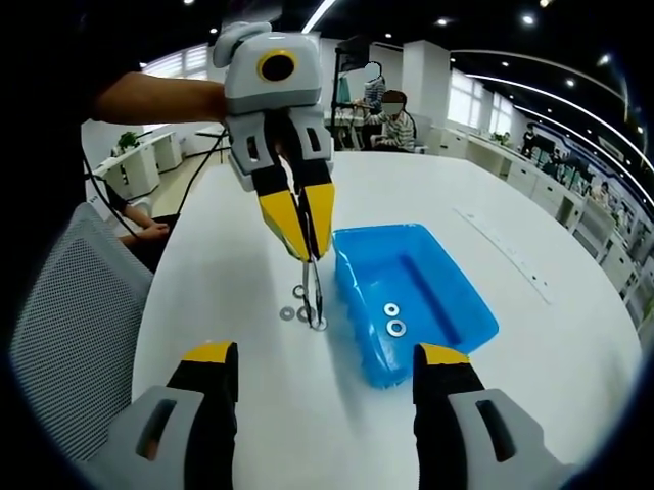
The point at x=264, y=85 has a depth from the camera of 12.0 cm.
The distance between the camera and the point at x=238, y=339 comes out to 18.7 cm.
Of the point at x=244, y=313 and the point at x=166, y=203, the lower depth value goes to the point at x=244, y=313.
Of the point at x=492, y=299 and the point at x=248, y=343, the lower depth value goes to the point at x=248, y=343.
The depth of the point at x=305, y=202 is 14.3 cm.
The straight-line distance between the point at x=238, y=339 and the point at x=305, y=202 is 14.8 cm.
